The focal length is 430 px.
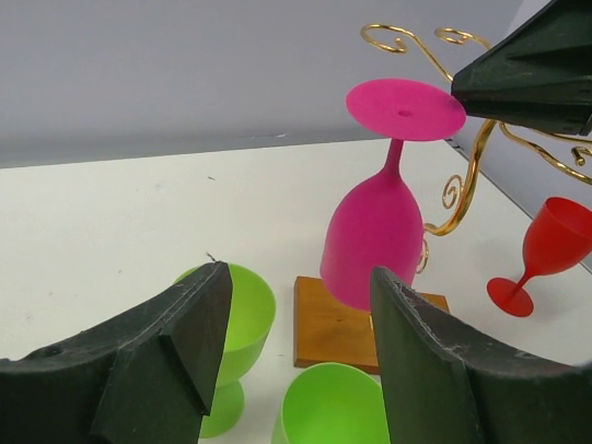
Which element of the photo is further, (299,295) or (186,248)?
(186,248)

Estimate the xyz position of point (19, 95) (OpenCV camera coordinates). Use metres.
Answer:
(-0.383, -0.175, 0.601)

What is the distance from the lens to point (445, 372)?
0.063 meters

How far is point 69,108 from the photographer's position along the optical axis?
0.642m

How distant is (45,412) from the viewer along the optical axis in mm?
53

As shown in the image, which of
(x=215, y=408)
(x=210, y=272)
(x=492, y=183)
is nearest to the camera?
(x=210, y=272)

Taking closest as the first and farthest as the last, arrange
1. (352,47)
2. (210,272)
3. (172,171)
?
1. (210,272)
2. (172,171)
3. (352,47)

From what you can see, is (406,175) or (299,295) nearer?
(299,295)

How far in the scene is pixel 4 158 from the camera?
64.7cm

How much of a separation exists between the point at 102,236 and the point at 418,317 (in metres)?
0.553

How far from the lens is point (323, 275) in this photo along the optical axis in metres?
0.367

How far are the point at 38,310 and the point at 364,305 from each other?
1.195 feet

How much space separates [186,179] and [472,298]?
0.477 metres

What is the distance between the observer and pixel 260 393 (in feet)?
1.500

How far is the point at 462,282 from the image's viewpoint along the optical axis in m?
0.650

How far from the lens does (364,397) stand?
31.1 cm

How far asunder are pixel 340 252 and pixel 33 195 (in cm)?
47.7

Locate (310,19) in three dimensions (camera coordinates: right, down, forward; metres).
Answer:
(0.024, -0.331, 0.696)

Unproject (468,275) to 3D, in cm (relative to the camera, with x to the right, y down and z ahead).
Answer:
(27.4, 8.4, 66.7)

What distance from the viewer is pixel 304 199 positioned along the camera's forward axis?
0.716 m

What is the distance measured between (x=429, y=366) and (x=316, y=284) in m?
0.487

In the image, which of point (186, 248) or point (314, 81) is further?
point (314, 81)

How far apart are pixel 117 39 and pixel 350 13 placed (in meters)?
0.373
